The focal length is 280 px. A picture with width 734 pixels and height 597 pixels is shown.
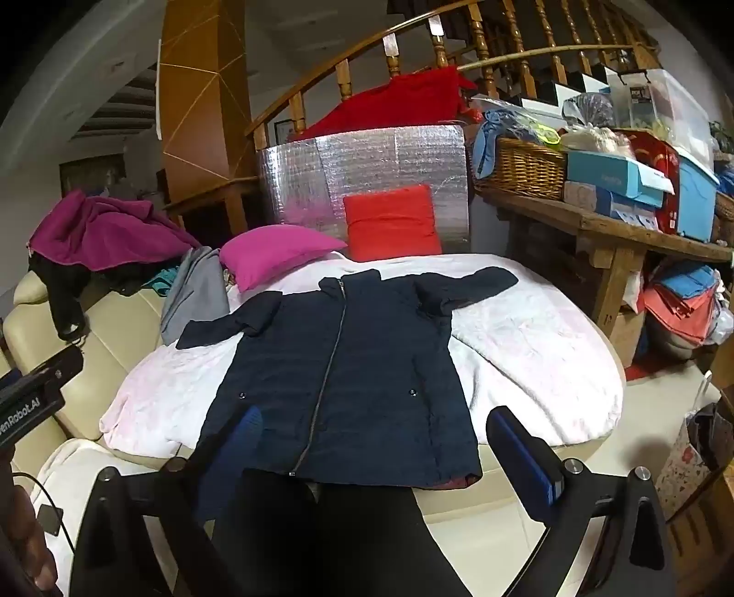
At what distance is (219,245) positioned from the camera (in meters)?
1.172

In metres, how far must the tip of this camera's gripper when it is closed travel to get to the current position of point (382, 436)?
0.280

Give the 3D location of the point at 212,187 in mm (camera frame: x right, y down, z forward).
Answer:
(-712, -608, 1015)

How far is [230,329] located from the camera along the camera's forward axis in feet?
2.236

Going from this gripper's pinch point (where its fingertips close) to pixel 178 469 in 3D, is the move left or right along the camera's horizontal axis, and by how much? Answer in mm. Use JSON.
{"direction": "left", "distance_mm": 58}

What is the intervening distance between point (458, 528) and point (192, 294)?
3.425 feet

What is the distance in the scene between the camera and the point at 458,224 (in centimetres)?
129.2

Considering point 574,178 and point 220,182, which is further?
point 220,182

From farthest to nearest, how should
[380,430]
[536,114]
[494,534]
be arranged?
[536,114], [494,534], [380,430]

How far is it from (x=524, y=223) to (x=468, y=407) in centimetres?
121.4

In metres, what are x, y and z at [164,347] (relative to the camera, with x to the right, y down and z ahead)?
(-0.649, 0.081, 0.714)

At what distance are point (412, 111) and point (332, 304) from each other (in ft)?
3.364

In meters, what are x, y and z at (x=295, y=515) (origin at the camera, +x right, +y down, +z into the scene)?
(-0.093, 0.241, 0.283)

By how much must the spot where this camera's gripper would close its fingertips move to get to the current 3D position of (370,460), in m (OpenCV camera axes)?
(0.000, 0.149, 0.217)

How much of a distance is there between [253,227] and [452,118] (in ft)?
3.570

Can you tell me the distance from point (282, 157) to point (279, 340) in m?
1.018

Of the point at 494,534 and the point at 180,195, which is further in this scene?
the point at 180,195

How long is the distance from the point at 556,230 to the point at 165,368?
5.139 feet

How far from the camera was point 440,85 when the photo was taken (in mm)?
952

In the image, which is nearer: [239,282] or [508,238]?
[239,282]

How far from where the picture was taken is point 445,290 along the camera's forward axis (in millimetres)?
656

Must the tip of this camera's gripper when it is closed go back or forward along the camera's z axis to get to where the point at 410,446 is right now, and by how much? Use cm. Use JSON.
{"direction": "forward", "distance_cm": 23.2}

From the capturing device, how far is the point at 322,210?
4.267 ft

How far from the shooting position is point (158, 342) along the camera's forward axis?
0.729 m

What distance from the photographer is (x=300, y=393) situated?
18.40 inches

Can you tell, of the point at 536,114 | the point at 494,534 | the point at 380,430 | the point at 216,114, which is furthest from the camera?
the point at 536,114

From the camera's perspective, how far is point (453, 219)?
1282 millimetres
